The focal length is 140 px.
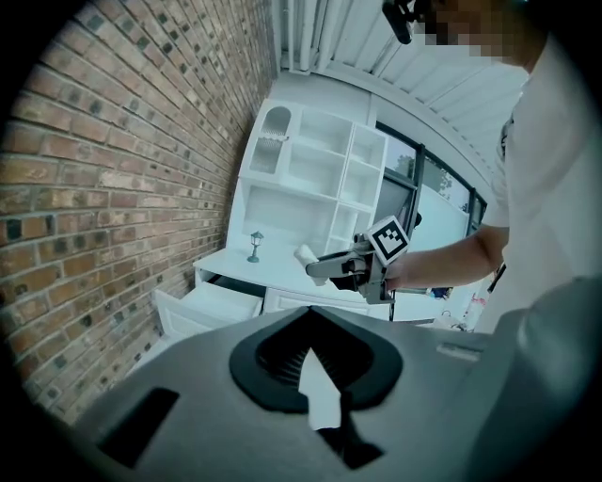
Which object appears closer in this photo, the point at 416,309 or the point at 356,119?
the point at 356,119

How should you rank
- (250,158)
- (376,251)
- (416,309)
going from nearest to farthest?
(376,251) < (250,158) < (416,309)

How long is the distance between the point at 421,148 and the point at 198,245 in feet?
9.55

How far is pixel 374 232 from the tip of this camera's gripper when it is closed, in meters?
0.17

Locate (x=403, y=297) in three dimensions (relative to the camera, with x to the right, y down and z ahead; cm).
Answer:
(158.8, 93.5, 193.0)

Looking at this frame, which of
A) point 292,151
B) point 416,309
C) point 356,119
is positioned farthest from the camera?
point 416,309

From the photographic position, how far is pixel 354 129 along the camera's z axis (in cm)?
86.9

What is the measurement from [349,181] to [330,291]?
0.95 m

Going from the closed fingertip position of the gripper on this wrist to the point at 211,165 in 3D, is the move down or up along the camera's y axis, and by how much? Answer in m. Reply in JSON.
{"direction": "up", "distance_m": 0.504}

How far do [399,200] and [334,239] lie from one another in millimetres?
1375

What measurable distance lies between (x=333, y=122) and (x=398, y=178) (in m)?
1.24

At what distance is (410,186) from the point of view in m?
1.62

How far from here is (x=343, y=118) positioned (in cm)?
85.9

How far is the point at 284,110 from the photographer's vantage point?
81.6cm

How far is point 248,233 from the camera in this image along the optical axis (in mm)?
1212

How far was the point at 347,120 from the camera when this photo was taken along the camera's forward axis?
861 mm

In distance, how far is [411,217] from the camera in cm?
165.8

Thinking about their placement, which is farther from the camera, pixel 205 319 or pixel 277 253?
pixel 277 253

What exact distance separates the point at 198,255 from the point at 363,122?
1905mm

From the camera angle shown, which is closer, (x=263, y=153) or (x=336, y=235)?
(x=263, y=153)

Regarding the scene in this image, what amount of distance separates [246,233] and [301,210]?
0.53m

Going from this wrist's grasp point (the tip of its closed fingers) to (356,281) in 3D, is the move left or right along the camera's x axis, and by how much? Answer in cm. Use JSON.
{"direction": "right", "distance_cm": 9.6}

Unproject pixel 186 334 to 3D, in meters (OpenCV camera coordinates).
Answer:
(-0.443, 0.357, 0.384)

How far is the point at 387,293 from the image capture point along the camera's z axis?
248 mm

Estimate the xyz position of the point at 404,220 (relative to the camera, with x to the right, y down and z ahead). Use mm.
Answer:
(1414, -272, 1750)

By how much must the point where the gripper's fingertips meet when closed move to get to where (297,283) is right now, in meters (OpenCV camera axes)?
(-0.043, 0.174, 0.606)

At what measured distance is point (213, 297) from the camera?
0.65 m
